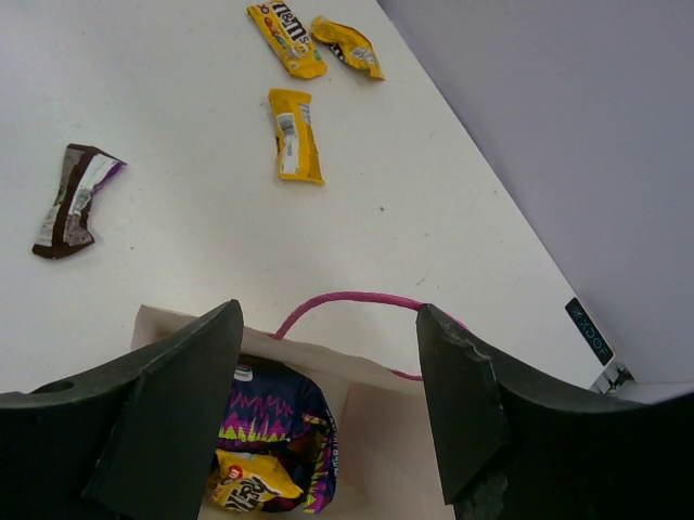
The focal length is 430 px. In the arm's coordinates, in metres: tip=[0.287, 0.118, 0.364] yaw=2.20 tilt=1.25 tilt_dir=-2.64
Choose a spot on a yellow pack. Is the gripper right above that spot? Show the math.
Yellow pack: pixel (249, 482)
Going straight down, the gripper lands at: (251, 365)
Offset right in the image ≈ 0.004 m
Offset up in the image ≈ -0.075 m
Image right, in the arm's axes = (cos(yaw), sin(yaw)) = (cos(2.20), sin(2.20)) = (-0.589, 0.808)
Image up, in the arm's axes = (-sin(yaw), cos(yaw)) = (-0.808, -0.589)
Move = offset right · image right + offset up · image up = 0.004 · (-0.589, 0.808) + (-0.075) · (-0.808, -0.589) = (0.058, 0.047) m
Target = tip + move = (0.287, 0.118) + (0.058, 0.047) = (0.345, 0.165) m
Length of the move = √(0.058² + 0.047²) = 0.075 m
Lined up (within 0.02 m)? 0.075 ≥ 0.02, so no
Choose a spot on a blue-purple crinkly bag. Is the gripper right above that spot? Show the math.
Blue-purple crinkly bag: pixel (277, 417)
Going straight down, the gripper lands at: (251, 365)
Offset right in the image ≈ 0.020 m
Offset up in the image ≈ -0.035 m
Image right, in the arm's axes = (cos(yaw), sin(yaw)) = (cos(2.20), sin(2.20)) = (-0.589, 0.808)
Image up, in the arm's axes = (-sin(yaw), cos(yaw)) = (-0.808, -0.589)
Move = offset right · image right + offset up · image up = 0.020 · (-0.589, 0.808) + (-0.035) · (-0.808, -0.589) = (0.017, 0.037) m
Target = tip + move = (0.287, 0.118) + (0.017, 0.037) = (0.304, 0.155) m
Length of the move = √(0.017² + 0.037²) = 0.041 m
Lined up (within 0.02 m)? 0.041 ≥ 0.02, so no
